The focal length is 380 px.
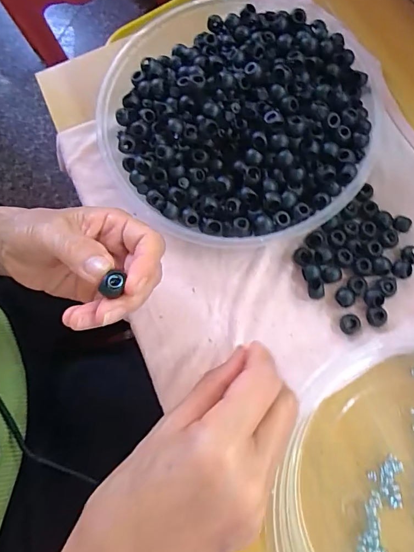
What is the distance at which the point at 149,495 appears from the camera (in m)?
0.19

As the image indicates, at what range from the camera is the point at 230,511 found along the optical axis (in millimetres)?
186

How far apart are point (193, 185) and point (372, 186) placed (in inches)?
5.93

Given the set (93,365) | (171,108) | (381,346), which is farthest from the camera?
(93,365)

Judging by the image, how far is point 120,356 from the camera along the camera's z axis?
0.49 meters

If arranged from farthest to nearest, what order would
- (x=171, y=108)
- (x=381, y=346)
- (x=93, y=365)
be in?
1. (x=93, y=365)
2. (x=171, y=108)
3. (x=381, y=346)

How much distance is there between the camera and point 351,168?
27.1 centimetres

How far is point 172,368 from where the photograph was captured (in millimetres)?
311

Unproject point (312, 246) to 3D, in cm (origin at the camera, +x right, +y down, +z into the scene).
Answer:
(8.7, -2.6, 29.7)

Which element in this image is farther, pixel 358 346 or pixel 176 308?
pixel 176 308

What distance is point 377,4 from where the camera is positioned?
0.34 m

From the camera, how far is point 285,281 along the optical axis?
0.30 m

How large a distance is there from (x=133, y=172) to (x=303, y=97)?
0.492 ft

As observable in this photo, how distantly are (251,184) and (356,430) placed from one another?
0.20 metres

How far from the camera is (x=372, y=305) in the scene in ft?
0.92

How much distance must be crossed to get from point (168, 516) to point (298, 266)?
0.18 metres

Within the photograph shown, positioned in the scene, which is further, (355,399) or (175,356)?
(175,356)

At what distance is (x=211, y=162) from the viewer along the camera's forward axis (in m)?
0.32

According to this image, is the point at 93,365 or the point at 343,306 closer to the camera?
the point at 343,306

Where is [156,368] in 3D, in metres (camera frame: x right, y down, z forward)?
(-0.032, 0.064, 0.314)

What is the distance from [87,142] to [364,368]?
0.30m

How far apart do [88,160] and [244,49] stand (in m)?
0.17

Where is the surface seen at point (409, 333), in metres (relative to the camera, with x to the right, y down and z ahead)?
(0.156, 0.042, 0.277)
